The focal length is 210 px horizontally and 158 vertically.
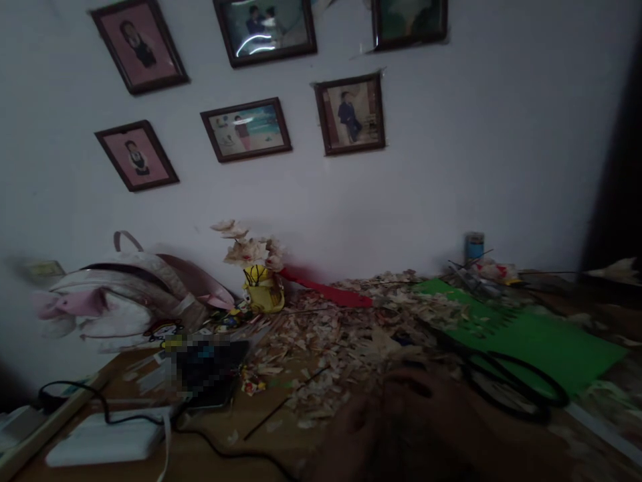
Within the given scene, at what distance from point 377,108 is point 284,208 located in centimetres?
39.8

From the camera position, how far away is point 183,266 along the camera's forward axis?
0.635 metres

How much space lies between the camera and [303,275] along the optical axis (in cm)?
66.6

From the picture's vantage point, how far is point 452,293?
578 mm

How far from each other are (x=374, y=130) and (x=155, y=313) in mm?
776

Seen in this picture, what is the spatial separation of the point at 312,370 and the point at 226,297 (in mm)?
416

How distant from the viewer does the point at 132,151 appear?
1.703 feet

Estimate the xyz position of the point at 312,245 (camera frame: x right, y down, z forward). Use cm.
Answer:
(-2.9, 1.8, 66.1)

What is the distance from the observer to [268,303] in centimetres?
59.4

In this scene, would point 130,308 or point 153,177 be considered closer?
point 130,308

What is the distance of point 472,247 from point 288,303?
0.581 m

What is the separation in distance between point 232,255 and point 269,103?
0.497m

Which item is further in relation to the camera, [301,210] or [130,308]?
[301,210]

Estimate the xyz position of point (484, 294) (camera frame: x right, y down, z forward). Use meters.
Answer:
(0.420, 0.186, 0.582)

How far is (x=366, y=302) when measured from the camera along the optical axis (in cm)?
57.0

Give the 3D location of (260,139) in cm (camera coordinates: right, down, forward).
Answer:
(-15.7, -34.7, 52.2)

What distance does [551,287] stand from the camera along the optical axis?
1.968 feet

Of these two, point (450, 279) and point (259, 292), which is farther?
point (450, 279)

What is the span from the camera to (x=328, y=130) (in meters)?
0.525

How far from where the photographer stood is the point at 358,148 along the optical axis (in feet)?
1.779

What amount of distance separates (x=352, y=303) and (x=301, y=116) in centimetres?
65.4
